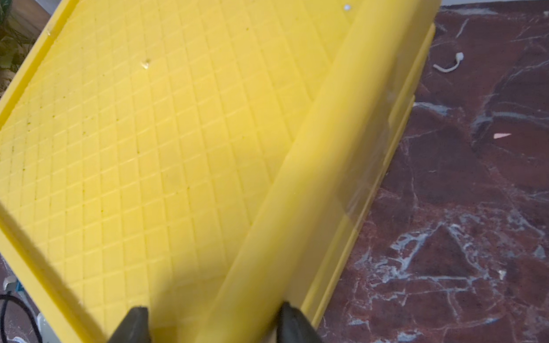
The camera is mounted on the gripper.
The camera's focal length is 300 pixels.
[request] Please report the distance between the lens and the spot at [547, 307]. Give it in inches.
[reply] 10.5 inches
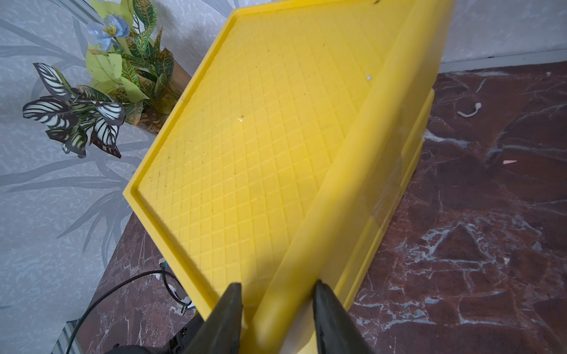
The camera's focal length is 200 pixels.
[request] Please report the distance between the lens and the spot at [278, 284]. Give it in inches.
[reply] 3.0 inches
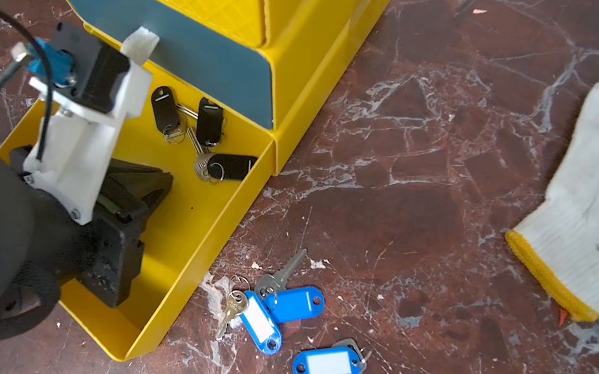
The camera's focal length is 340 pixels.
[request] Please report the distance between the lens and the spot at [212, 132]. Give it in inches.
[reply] 12.0 inches
